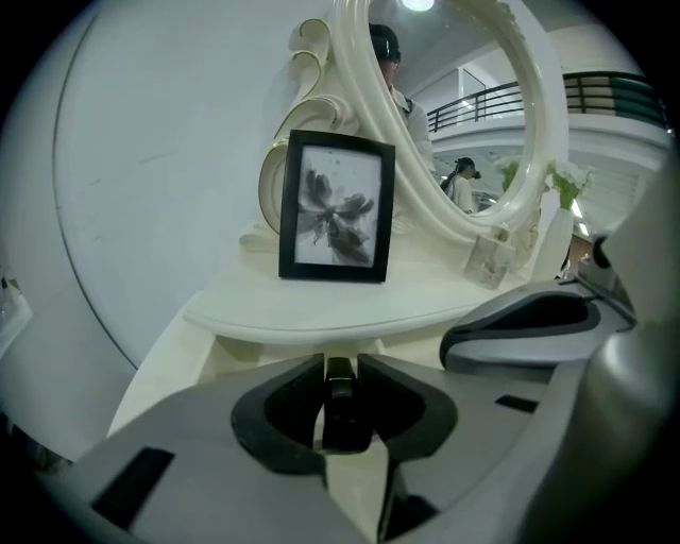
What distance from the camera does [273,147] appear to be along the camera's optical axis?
14.6 cm

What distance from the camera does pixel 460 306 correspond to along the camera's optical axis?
157mm

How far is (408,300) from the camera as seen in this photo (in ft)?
0.52

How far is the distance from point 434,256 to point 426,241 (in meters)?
0.04

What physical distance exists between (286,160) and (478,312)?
0.672 ft

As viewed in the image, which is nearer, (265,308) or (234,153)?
(265,308)

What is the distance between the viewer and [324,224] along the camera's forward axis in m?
0.16

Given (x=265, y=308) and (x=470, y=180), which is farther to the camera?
(x=470, y=180)

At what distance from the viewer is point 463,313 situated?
15.5 centimetres

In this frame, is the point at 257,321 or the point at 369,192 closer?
the point at 257,321

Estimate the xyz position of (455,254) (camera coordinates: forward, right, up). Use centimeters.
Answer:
(25.6, 21.0, 3.3)

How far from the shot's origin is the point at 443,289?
18.8 centimetres

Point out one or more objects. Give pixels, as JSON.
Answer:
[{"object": "slim black makeup tube", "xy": [340, 407]}]

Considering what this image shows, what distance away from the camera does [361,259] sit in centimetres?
16.9

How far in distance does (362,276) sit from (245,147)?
21.6 centimetres

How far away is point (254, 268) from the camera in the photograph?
174mm

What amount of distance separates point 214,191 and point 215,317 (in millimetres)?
182

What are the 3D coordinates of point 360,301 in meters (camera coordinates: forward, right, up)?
(0.149, 0.019, -0.027)
